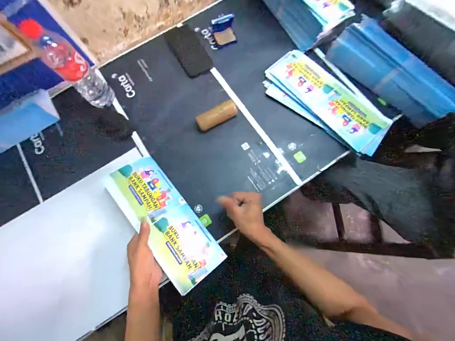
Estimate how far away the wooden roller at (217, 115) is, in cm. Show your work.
Edges: (197, 126), (236, 106)
Real size ≈ 11.4 cm
Size in the image = √((236 − 197)² + (126 − 106)²) = 44 px
Focal length ≈ 200 px
Depth = focal length × real size ÷ size in the image = 200 × 11.4 ÷ 44 = 51.8 cm
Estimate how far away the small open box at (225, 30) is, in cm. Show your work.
Edges: (221, 16), (227, 44)
Real size ≈ 8.5 cm
Size in the image = √((227 − 221)² + (44 − 16)²) = 29 px
Depth = focal length × real size ÷ size in the image = 200 × 8.5 ÷ 29 = 58.6 cm
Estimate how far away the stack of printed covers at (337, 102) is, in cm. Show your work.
Edges: (275, 62), (380, 142)
Real size ≈ 34.9 cm
Size in the image = √((380 − 275)² + (142 − 62)²) = 132 px
Depth = focal length × real size ÷ size in the image = 200 × 34.9 ÷ 132 = 52.9 cm
